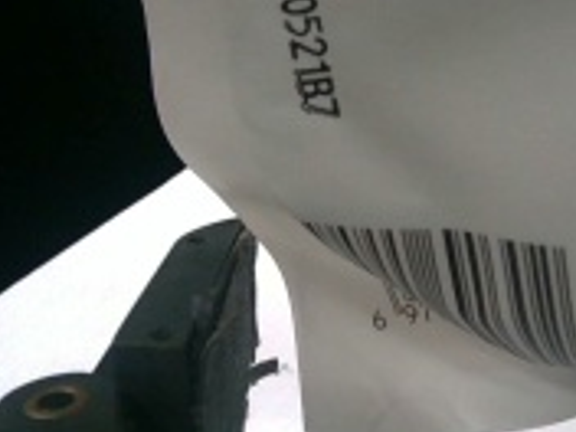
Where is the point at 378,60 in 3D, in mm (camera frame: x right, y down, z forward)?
(9, -16, 73)

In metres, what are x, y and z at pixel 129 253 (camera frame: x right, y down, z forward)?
(-0.093, 0.023, 0.432)

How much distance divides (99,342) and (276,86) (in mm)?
286

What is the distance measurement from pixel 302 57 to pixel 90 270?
0.370m

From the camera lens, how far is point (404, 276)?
8.1cm

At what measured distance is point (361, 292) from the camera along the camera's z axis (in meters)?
0.091

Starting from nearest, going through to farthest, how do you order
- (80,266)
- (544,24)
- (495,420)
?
(544,24) < (495,420) < (80,266)

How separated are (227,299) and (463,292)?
0.094ft

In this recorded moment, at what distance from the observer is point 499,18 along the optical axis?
2.57 inches

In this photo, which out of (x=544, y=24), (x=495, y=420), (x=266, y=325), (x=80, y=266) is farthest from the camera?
(x=80, y=266)

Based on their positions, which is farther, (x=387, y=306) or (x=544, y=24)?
(x=387, y=306)

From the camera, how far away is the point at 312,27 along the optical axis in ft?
0.247

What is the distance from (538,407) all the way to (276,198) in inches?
1.63

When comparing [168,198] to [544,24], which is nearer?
[544,24]

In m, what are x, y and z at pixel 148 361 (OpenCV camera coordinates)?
(-0.014, 0.015, 0.074)

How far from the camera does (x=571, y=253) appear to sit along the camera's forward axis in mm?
68

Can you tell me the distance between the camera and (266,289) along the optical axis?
33.7 cm

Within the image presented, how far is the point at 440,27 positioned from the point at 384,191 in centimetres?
1.9

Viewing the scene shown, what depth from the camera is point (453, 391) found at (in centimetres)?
8.9

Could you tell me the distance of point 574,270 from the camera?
6.8 cm

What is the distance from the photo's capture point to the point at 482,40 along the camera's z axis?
67 millimetres

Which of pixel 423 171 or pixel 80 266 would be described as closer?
pixel 423 171
